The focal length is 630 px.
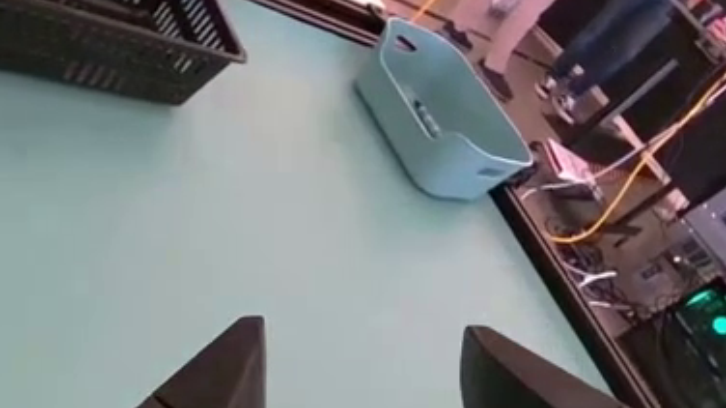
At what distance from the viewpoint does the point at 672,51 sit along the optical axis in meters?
2.895

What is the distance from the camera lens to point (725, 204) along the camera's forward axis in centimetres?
252.3

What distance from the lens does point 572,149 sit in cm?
322.9

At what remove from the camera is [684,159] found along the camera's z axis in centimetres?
276.8

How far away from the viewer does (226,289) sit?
0.306 meters

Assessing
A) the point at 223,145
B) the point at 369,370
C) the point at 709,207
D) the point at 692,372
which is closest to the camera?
the point at 369,370

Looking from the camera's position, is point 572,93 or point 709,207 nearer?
point 709,207

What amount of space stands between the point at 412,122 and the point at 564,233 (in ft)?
8.033

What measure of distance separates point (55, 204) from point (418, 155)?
28.3 centimetres

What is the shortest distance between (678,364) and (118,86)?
2.405 meters

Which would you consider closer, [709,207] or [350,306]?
[350,306]

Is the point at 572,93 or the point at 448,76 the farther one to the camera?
the point at 572,93

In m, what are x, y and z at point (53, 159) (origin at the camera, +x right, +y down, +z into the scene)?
(-0.147, -0.021, 0.288)

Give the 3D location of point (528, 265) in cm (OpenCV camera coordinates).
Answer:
(14.0, 5.4, 54.8)

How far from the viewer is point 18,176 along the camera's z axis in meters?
0.268

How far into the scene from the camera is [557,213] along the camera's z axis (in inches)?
112.48

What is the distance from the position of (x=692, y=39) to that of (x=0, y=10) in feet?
9.968

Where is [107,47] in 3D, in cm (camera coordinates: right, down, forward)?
(-12.5, -7.6, 30.2)

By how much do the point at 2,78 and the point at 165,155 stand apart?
0.287 ft

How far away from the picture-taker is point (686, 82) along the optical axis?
9.316 feet

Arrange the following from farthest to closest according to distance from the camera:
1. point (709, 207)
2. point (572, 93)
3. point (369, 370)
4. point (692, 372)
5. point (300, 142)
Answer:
1. point (572, 93)
2. point (709, 207)
3. point (692, 372)
4. point (300, 142)
5. point (369, 370)

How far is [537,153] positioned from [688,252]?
2.531 feet

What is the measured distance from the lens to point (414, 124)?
19.23 inches
